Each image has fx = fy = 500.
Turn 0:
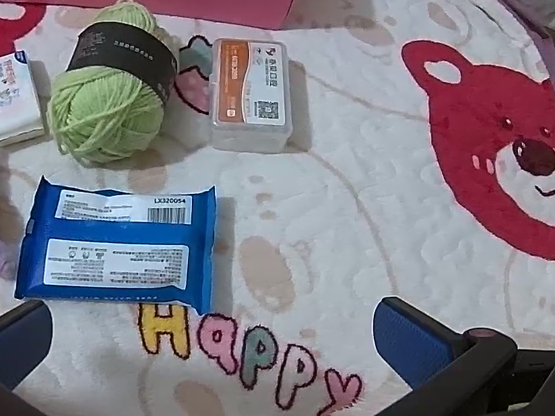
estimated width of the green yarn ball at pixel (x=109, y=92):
0.07 metres.
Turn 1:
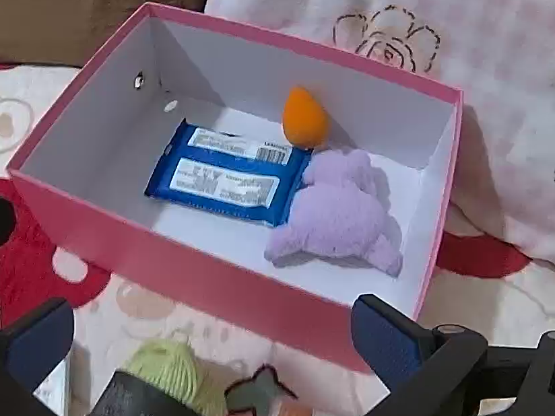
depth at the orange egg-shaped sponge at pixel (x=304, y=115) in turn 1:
0.41 metres.
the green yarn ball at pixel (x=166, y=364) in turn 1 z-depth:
0.29 metres.
